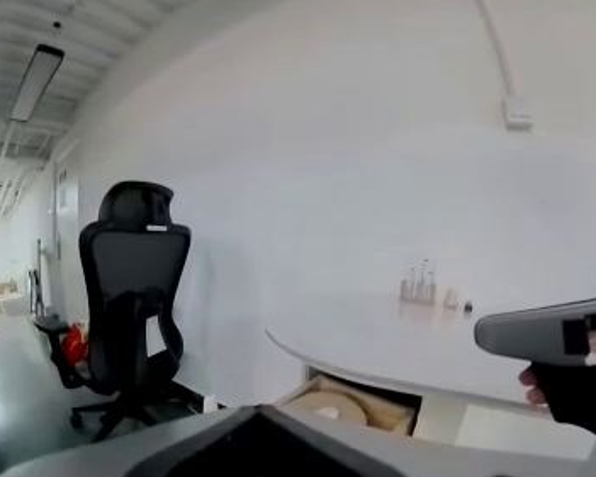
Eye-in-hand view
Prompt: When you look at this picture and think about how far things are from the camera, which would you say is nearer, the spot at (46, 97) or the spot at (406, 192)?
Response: spot at (406, 192)

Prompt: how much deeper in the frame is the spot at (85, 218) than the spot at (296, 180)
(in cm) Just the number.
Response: 89.1

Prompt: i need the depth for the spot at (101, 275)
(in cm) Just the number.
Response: 69.6

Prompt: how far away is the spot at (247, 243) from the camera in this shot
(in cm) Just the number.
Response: 106.1

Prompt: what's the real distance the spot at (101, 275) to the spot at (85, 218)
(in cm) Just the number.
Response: 175.0

